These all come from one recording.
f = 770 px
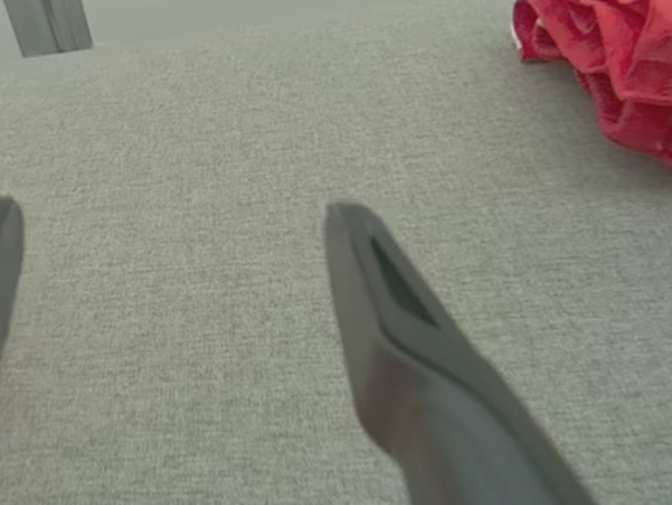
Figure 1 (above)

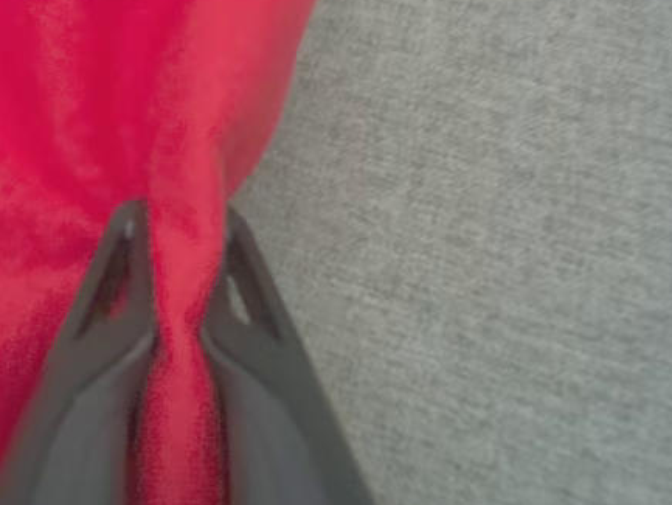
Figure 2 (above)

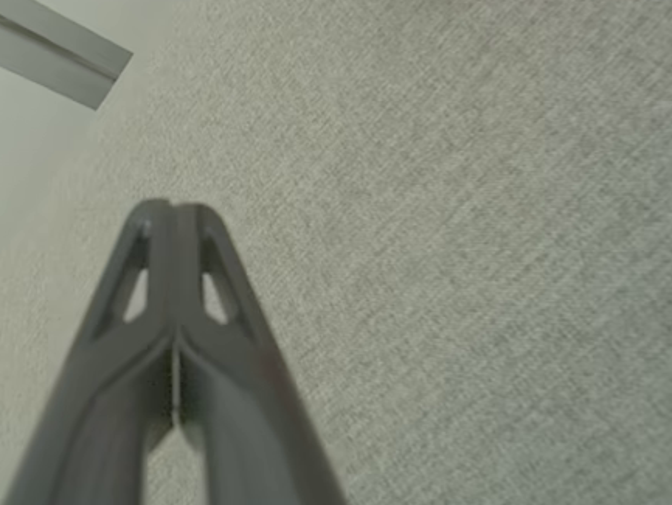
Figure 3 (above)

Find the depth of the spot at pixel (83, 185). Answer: 383 mm.
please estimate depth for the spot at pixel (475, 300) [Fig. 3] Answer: 190 mm.
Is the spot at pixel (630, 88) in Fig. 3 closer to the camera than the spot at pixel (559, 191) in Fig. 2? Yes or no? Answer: No.
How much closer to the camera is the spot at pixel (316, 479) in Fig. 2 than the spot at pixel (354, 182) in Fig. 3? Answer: 161 mm.
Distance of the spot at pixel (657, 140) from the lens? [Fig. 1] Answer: 279 mm.
